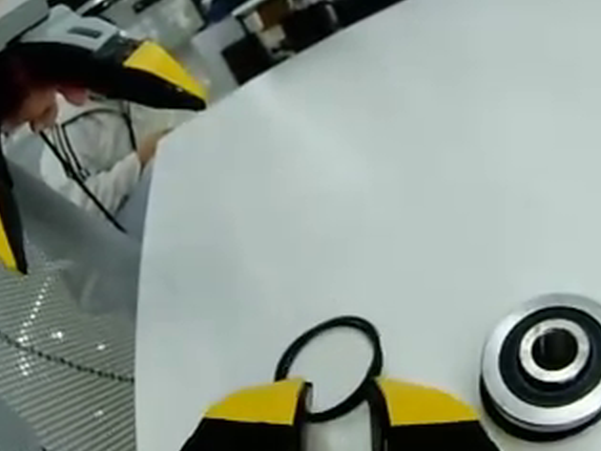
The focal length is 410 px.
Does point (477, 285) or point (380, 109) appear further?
point (380, 109)

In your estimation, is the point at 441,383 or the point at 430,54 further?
the point at 430,54

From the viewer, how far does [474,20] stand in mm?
360

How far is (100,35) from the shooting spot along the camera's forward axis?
0.592 ft

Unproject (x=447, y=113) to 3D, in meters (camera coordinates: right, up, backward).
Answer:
(0.095, 0.071, -0.242)

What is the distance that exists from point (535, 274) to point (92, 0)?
5.283m

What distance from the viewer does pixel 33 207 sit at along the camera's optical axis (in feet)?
0.857

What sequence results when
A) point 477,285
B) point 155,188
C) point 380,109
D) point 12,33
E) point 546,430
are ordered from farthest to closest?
1. point 155,188
2. point 380,109
3. point 12,33
4. point 477,285
5. point 546,430

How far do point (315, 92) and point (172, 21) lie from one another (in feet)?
14.483

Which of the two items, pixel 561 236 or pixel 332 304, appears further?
pixel 332 304

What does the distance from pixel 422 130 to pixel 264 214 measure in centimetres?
11.3

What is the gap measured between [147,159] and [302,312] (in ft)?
2.939

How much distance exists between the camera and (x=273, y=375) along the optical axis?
0.510 feet

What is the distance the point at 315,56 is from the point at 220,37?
329.6cm

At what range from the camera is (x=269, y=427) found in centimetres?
8.8

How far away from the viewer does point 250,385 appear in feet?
0.513

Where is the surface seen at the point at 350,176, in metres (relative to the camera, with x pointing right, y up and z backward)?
(0.030, 0.029, -0.239)

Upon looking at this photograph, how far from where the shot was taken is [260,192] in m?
0.277

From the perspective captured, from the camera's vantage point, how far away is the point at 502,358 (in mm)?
97

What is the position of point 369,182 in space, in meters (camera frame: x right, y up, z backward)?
(0.039, 0.024, -0.225)

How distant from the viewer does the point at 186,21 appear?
3832 millimetres

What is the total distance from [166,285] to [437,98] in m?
0.222

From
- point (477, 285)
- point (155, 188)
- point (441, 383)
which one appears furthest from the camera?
point (155, 188)
